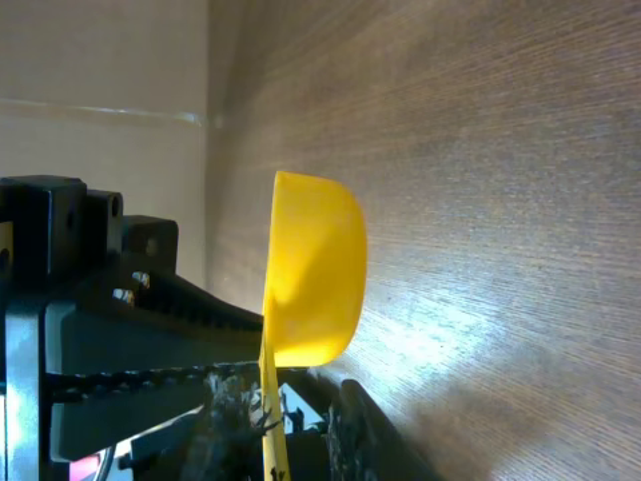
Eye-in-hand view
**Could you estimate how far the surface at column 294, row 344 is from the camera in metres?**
0.125 metres

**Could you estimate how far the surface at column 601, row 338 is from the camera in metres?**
0.190 metres

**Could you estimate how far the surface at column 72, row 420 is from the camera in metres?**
0.112 metres

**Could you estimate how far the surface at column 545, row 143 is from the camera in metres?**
0.212 metres

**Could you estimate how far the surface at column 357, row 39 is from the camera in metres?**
0.352 metres

